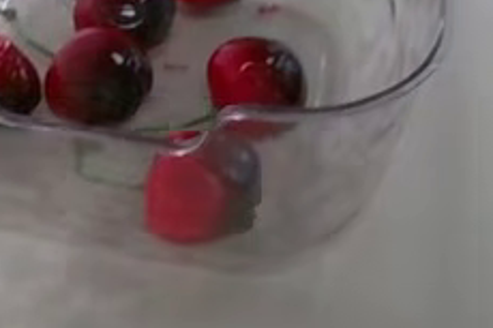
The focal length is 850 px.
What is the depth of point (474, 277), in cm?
23.6
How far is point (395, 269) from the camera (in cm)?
23.6
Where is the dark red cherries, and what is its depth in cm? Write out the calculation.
Location: (101, 76)
Edge pixels: (46, 76), (153, 76)
Apparent size = 153 - 46 = 107 px
True size ≈ 3.2 cm
Distance = focal length * true size / apparent size = 850 * 3.2 / 107 = 25.4 cm
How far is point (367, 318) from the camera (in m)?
0.23
